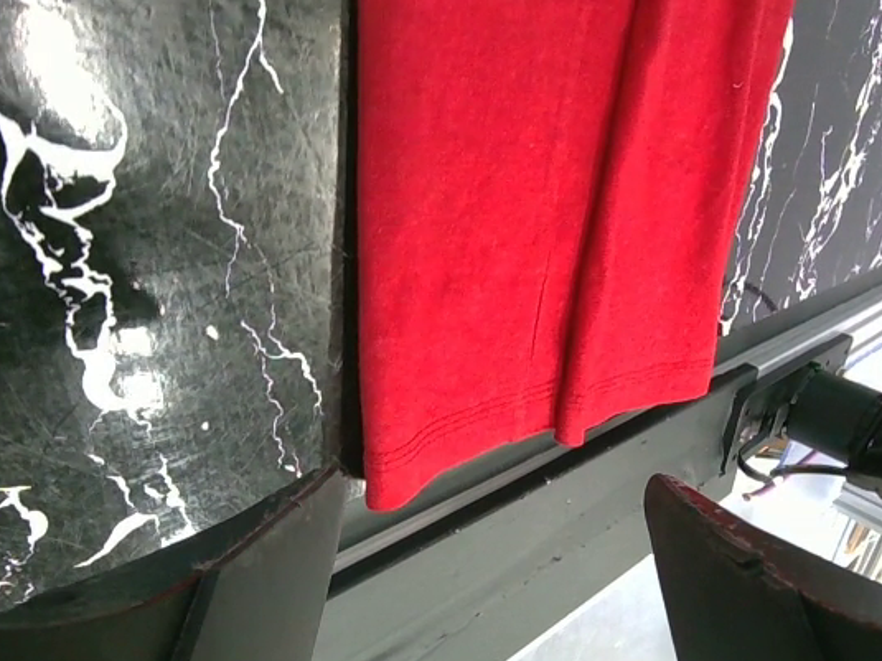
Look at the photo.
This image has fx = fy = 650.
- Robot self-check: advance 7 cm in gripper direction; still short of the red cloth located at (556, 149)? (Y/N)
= Y
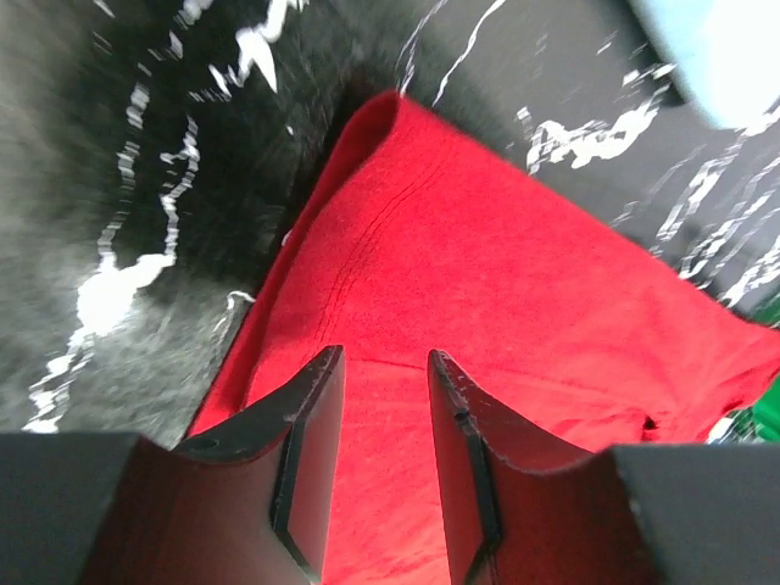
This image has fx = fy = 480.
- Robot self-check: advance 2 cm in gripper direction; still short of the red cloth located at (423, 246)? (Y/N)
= Y
